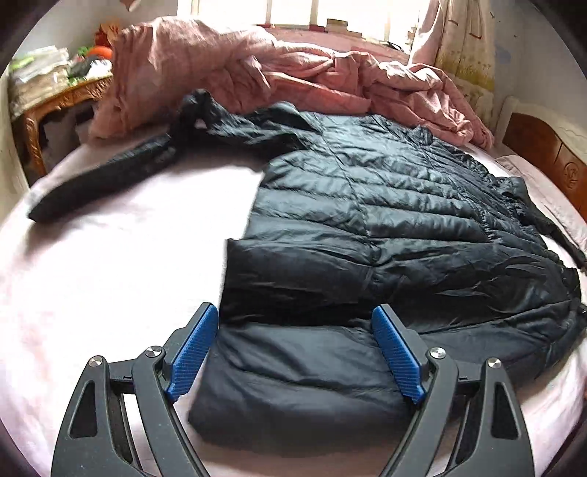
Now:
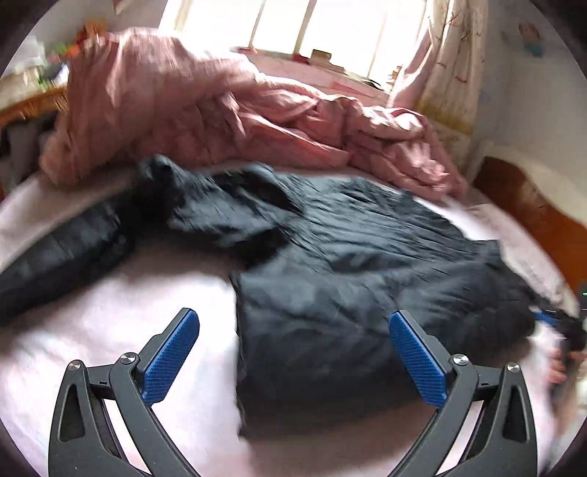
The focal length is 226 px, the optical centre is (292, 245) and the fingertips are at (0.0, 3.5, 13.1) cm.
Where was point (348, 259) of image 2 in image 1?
[358, 157]
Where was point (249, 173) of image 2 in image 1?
[273, 108]
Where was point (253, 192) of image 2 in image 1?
[278, 121]
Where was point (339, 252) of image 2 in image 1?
[350, 153]
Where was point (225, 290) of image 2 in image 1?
[252, 173]
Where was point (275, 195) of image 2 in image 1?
[296, 122]
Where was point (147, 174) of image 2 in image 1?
[190, 99]
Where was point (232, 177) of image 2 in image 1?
[260, 115]
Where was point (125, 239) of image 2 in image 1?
[174, 149]
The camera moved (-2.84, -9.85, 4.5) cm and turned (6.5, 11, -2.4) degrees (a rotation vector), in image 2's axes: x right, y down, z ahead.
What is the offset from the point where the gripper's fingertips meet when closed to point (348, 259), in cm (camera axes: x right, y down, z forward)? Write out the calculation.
In image 1: (358, 157)
Lens distortion: too large to triangulate
Depth ≈ 25.8 cm
Right of the camera ≈ 6.6 cm
Down from the camera ≈ 1.7 cm
From the fingertips = (right, down, depth) - fingertips = (6.6, 1.7, 25.8) - (0.0, 3.5, 13.1) = (6.6, -1.8, 12.7) cm
Between the fingers? no
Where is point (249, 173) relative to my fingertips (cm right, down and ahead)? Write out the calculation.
In image 1: (273, 108)
Lens distortion: too large to triangulate
Depth ≈ 32.7 cm
Right of the camera ≈ -6.5 cm
Down from the camera ≈ -10.9 cm
From the fingertips = (right, down, depth) - fingertips = (-6.5, -10.9, 32.7) - (0.0, 3.5, 13.1) = (-6.5, -14.4, 19.6) cm
Between the fingers? no
